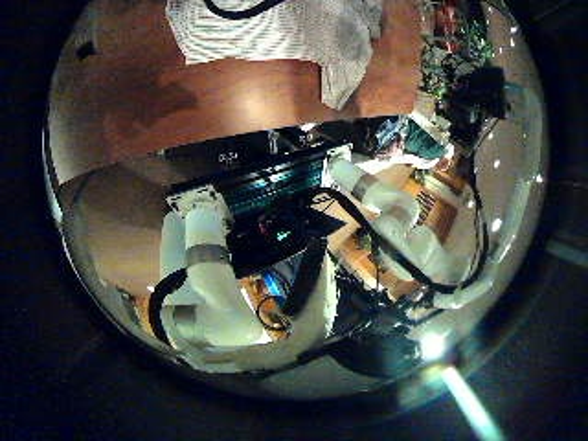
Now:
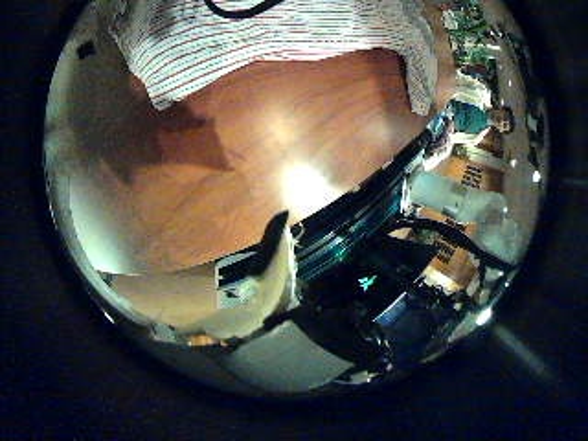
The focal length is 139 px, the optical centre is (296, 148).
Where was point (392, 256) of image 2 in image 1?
[306, 216]
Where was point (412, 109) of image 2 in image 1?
[322, 100]
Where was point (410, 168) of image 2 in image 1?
[333, 151]
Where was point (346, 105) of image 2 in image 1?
[264, 84]
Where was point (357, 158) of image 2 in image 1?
[267, 113]
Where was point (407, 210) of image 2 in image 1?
[328, 188]
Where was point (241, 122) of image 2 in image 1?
[214, 78]
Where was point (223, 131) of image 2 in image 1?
[206, 80]
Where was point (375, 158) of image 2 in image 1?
[281, 119]
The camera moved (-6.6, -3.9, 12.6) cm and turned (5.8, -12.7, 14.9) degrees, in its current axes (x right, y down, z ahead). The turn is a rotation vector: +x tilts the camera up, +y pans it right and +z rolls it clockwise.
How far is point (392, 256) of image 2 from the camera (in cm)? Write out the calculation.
Match in image 1: (306, 216)
Lens distortion: too large to triangulate
Depth by eye ≈ 26.6 cm
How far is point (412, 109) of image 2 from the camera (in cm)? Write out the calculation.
Match in image 1: (322, 100)
Lens distortion: too large to triangulate
Depth by eye ≈ 15.5 cm
